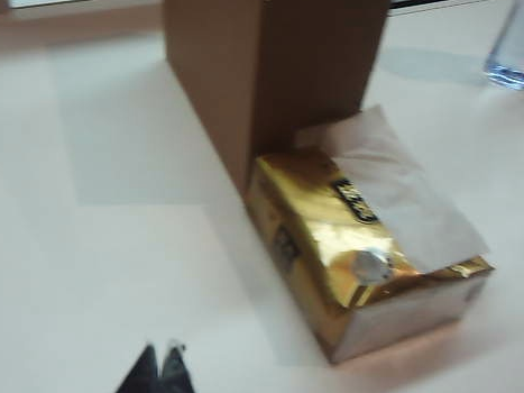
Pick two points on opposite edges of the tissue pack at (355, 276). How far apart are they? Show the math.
Physical size ~ 14.7 cm
Opposite edges: (247, 204), (433, 327)
Apparent size = sqrt((433 - 247)**2 + (327 - 204)**2) = 223 px
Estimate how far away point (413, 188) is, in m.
0.34
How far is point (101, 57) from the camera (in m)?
0.56
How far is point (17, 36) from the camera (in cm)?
59.1
